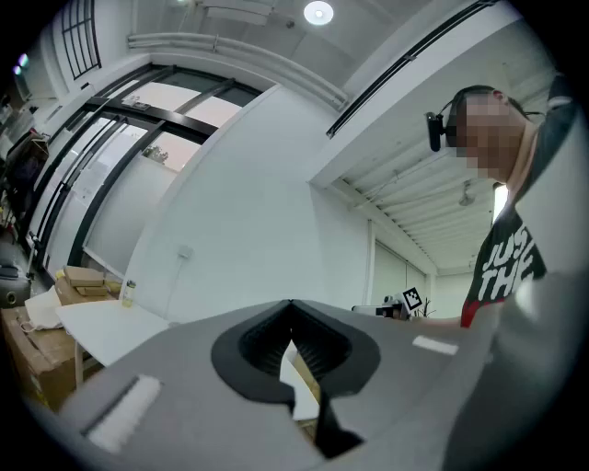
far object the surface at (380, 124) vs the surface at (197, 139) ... surface at (197, 139)
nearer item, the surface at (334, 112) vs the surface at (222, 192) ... surface at (222, 192)
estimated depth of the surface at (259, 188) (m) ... 1.3
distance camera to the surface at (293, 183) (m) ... 1.5
